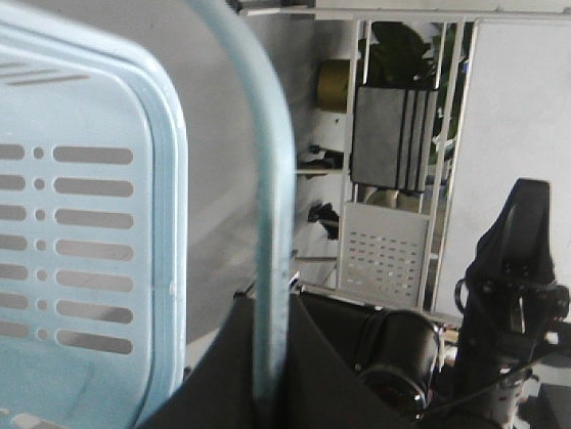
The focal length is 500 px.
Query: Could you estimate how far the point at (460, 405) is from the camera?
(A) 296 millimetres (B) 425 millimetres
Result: B
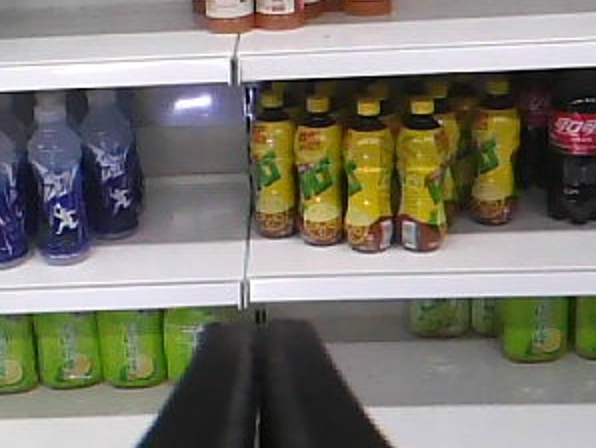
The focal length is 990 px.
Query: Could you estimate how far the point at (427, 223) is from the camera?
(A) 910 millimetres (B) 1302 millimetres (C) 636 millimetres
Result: B
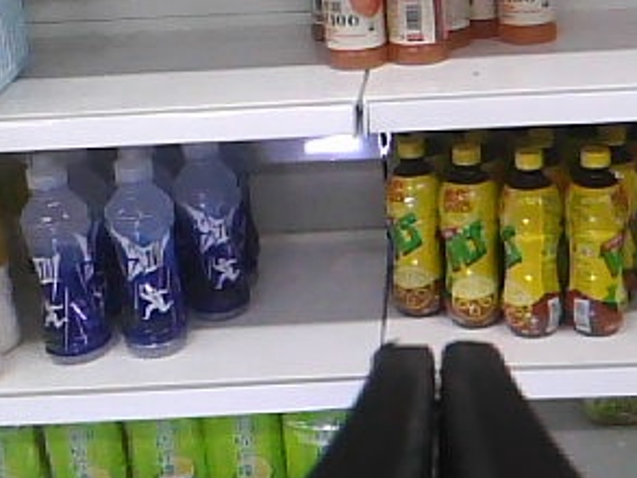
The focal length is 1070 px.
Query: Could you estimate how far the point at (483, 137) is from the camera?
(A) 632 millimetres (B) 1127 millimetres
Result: B
